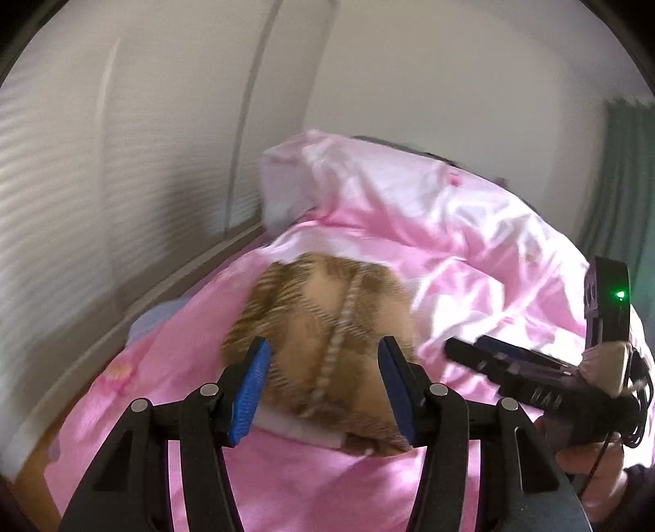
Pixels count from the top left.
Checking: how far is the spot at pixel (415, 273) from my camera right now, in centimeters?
41.4 cm
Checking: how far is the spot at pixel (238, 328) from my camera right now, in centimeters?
19.3 cm
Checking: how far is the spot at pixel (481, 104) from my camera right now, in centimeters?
150.1 cm
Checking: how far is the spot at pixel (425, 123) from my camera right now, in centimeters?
173.1 cm
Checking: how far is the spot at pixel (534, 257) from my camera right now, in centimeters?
44.5 cm
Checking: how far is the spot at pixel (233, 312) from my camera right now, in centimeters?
26.0 cm
